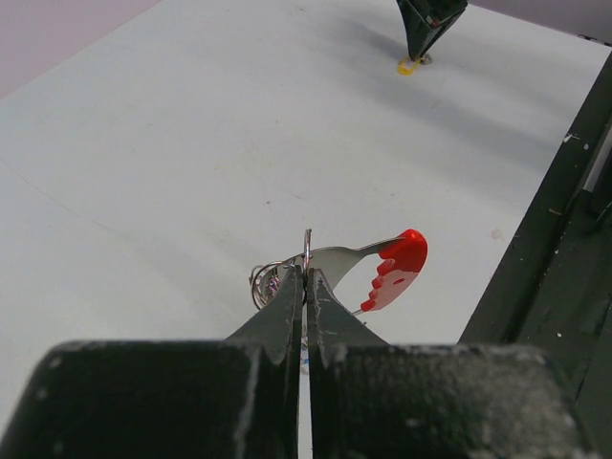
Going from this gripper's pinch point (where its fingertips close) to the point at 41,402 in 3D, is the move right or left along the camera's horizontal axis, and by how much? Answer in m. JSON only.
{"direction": "left", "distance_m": 0.021}

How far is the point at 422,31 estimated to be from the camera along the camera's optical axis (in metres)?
0.496

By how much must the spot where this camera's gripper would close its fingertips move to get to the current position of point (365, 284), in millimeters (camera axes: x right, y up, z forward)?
(58, -34, 225)

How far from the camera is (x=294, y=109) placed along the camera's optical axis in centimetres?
51.0

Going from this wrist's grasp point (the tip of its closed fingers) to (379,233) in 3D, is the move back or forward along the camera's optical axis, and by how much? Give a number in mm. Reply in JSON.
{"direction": "forward", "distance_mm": 256}

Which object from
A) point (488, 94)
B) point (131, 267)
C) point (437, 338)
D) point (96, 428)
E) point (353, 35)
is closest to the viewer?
point (96, 428)

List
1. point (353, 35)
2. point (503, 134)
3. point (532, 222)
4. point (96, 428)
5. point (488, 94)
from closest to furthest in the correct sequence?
1. point (96, 428)
2. point (532, 222)
3. point (503, 134)
4. point (488, 94)
5. point (353, 35)

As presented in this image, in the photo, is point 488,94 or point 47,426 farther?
point 488,94

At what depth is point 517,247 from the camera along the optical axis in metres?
0.399

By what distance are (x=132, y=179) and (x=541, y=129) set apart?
52.3cm

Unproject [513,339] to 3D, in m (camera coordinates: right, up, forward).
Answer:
(0.188, -0.099, 0.342)

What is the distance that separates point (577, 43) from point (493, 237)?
1.333ft

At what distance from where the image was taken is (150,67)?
0.565 m

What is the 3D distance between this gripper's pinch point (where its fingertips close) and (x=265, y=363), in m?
0.108

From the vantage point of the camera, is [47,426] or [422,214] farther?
[422,214]

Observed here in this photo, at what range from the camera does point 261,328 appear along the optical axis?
0.088 meters

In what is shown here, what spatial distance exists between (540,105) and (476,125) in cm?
10.2

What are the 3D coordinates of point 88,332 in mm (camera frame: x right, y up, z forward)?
(-211, -95, 353)

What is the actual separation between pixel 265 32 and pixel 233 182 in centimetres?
31.0

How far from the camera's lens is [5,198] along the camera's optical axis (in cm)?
43.8

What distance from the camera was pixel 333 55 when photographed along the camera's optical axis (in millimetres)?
570

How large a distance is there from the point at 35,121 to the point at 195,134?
0.226m

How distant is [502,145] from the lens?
1.536ft

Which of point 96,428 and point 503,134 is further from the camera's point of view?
point 503,134

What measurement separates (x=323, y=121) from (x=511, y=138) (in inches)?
9.51

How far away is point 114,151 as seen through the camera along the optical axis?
0.477 m

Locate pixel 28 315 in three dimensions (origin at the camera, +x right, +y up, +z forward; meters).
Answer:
(-0.276, -0.081, 0.363)
